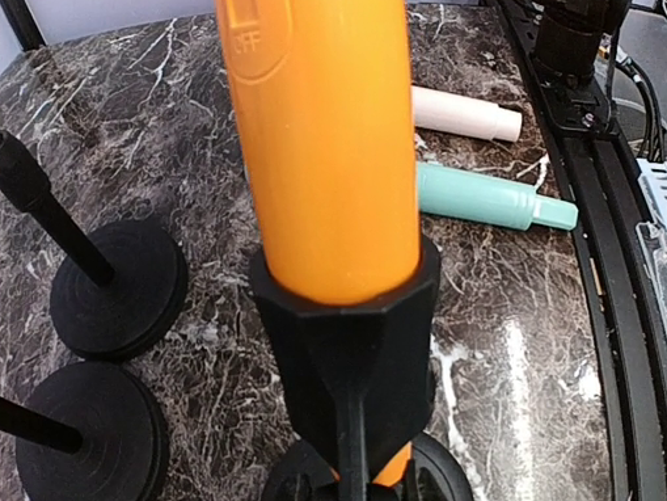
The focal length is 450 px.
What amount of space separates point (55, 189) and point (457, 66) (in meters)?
0.403

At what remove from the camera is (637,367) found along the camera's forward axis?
0.234 meters

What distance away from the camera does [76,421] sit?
0.228m

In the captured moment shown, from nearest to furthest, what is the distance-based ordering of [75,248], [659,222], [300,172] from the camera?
[300,172] < [75,248] < [659,222]

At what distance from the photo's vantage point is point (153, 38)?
1.618 feet

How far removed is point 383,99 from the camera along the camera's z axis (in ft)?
0.230

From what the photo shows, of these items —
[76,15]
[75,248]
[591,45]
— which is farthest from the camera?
[76,15]

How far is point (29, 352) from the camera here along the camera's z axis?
0.274 metres

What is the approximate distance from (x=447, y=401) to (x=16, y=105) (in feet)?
1.922

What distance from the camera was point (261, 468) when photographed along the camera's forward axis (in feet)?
0.747

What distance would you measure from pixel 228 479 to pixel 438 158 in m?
0.270

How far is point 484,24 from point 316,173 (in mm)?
482

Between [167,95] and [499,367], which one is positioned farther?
[167,95]

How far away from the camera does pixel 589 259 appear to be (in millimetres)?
283

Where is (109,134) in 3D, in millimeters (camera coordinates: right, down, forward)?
(-220, -113, 395)

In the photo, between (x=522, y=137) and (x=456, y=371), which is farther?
(x=522, y=137)

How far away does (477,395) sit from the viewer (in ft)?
0.788

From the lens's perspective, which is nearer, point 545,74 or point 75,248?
point 75,248

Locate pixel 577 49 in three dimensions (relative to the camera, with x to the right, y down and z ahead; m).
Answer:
(0.218, -0.182, 0.336)

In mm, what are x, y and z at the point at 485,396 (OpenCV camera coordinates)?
(87, 84, 239)

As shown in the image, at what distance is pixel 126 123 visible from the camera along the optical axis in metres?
0.401

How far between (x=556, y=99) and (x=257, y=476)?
382 mm
